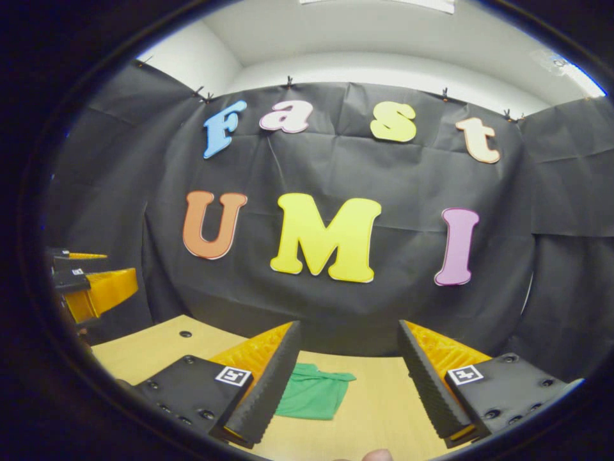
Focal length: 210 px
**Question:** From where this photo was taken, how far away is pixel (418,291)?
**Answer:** 0.584 m.

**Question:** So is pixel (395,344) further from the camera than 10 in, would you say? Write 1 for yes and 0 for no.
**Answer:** 1

